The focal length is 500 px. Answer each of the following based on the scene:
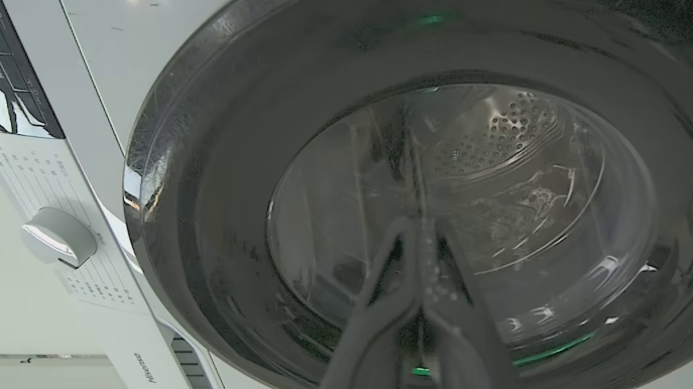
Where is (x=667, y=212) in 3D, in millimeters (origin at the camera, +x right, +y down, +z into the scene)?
(235, 13, 338)

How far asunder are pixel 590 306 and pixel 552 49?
0.883ft

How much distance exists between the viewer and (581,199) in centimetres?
40.0

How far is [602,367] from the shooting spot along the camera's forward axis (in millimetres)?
437

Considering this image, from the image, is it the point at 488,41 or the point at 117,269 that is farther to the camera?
the point at 117,269

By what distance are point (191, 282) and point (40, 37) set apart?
0.635 ft

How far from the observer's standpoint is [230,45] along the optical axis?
281mm

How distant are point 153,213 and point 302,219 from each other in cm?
11.0

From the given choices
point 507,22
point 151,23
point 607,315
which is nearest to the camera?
point 507,22

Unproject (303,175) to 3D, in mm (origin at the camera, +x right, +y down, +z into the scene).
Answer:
(-33, -14, 386)

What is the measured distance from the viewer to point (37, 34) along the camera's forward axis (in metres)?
0.35

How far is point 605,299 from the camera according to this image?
0.42 metres

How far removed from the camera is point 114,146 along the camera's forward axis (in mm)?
382

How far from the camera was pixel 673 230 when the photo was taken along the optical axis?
0.34 metres

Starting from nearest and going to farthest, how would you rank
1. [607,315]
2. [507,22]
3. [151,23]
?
1. [507,22]
2. [151,23]
3. [607,315]

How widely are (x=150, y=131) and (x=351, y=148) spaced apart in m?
0.14

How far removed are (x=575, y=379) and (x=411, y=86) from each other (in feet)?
1.13

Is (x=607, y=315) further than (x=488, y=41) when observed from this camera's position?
Yes

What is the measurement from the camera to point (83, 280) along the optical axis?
474 millimetres

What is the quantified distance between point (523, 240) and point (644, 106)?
0.608ft

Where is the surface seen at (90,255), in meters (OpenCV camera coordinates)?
(-0.219, 0.053, 0.454)

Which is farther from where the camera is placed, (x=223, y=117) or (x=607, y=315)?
(x=607, y=315)

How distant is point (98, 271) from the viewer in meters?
0.46
